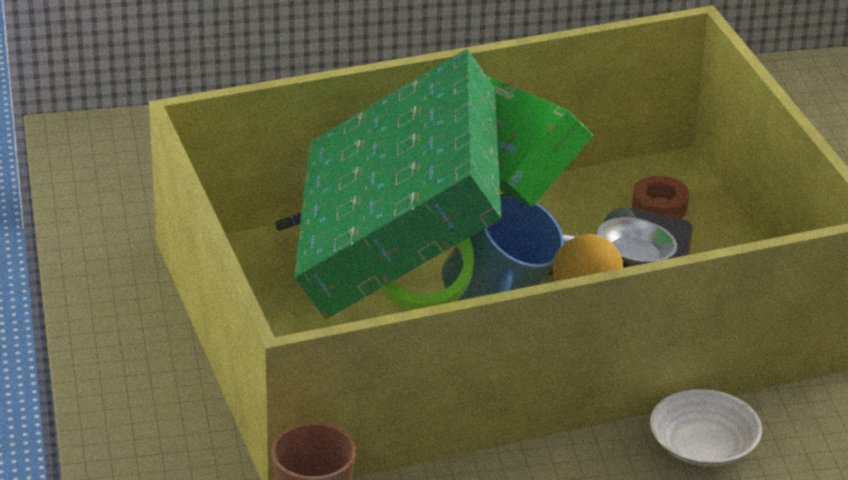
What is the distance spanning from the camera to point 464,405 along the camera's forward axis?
231.1 centimetres

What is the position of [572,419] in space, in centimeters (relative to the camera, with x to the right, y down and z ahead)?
(13.7, 16.5, 236.7)

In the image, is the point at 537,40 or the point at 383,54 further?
the point at 383,54

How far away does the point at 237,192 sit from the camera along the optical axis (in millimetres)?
2580

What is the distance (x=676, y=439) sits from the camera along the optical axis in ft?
7.75

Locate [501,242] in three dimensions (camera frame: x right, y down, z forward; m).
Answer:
(0.075, 0.002, 2.488)

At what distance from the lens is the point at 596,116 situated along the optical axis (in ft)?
8.79

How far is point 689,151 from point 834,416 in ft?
1.44

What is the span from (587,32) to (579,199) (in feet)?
0.58

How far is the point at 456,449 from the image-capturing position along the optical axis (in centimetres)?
233.9

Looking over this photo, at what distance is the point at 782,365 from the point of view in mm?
2419

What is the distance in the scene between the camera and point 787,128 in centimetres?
251.4

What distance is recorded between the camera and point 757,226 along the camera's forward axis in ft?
8.62

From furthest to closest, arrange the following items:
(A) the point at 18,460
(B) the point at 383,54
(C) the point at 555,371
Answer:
1. (A) the point at 18,460
2. (B) the point at 383,54
3. (C) the point at 555,371

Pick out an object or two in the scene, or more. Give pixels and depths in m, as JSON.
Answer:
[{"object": "bowl", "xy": [706, 427], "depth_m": 2.376}]

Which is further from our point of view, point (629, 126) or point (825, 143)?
point (629, 126)

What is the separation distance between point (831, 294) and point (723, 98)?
0.34 metres

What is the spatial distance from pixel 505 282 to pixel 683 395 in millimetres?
196
